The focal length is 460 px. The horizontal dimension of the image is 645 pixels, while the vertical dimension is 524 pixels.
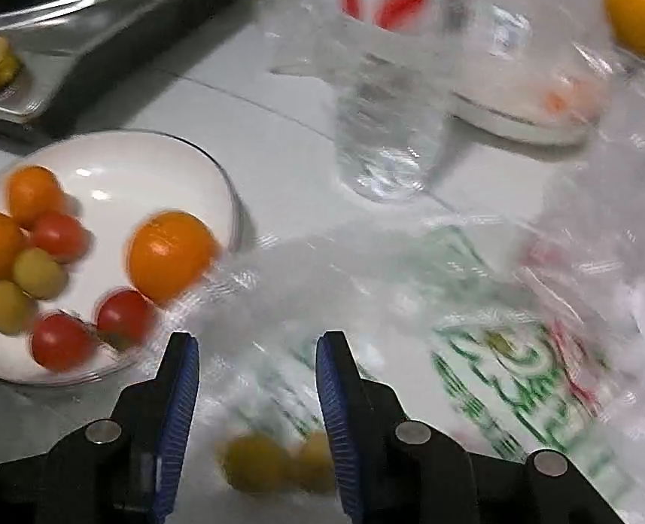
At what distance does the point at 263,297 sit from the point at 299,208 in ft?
0.342

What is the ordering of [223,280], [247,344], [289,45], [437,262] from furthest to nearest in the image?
[289,45]
[437,262]
[247,344]
[223,280]

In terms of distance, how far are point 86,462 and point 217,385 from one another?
11.8cm

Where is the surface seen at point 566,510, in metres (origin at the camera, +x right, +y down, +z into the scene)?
(0.042, 0.042, 0.062)

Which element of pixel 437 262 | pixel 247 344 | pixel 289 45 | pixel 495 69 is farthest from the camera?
pixel 289 45

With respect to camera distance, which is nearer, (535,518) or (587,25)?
(535,518)

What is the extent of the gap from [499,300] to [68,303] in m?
0.218

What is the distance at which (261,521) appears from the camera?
0.162 metres

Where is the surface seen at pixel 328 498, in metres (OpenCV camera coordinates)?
(0.005, 0.096, 0.170)

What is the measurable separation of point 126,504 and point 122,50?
348 millimetres

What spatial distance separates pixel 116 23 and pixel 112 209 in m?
0.142

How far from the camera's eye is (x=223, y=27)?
1.455ft

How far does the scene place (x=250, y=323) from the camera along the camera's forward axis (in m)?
0.187

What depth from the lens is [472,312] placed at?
0.223 meters

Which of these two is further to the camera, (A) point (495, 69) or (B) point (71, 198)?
(A) point (495, 69)

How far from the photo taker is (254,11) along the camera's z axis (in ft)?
1.560

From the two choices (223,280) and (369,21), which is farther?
(369,21)

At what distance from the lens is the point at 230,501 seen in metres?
0.165

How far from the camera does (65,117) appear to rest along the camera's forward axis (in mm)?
299

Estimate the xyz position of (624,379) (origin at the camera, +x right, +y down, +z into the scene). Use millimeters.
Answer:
(141, 56, 177)

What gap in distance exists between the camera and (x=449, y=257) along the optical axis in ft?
0.727

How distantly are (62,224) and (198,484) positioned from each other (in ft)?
0.490

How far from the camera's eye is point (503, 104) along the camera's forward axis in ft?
0.960
